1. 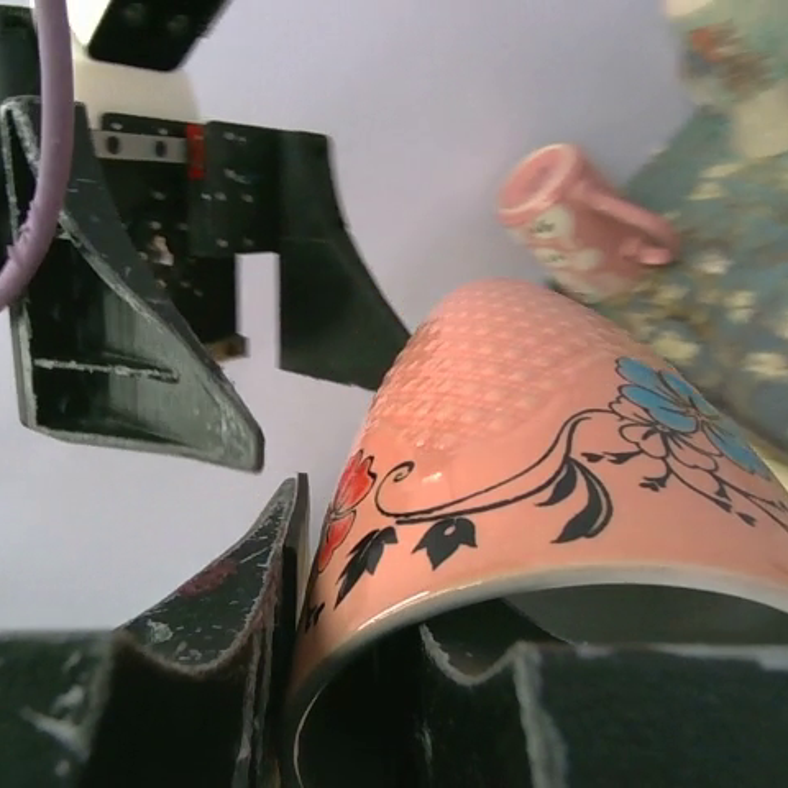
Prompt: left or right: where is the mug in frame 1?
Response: Right.

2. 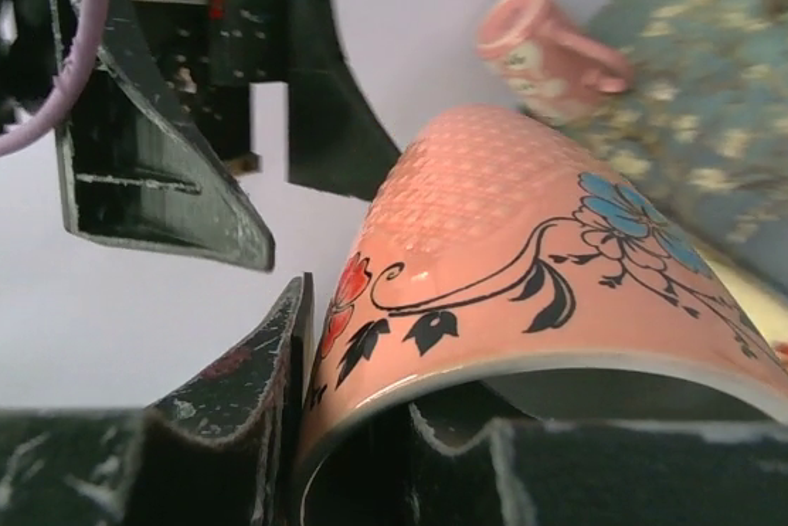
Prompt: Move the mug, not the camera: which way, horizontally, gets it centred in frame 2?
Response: Left.

